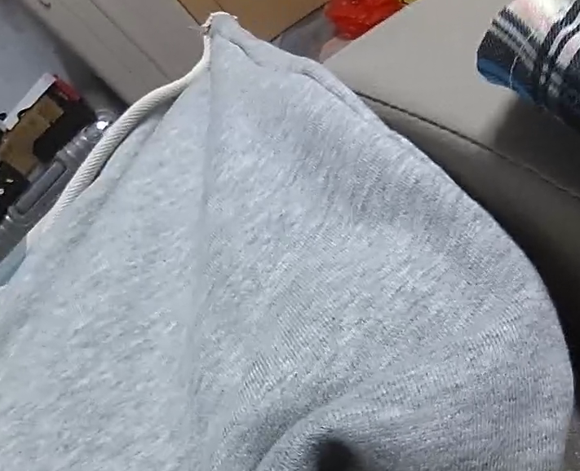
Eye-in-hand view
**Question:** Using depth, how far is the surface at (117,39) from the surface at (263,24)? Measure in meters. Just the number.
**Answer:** 0.73

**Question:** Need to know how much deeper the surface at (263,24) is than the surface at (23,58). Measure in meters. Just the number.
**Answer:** 0.29

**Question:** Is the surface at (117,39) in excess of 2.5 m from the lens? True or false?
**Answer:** false

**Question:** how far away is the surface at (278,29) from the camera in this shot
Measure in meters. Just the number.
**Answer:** 1.76

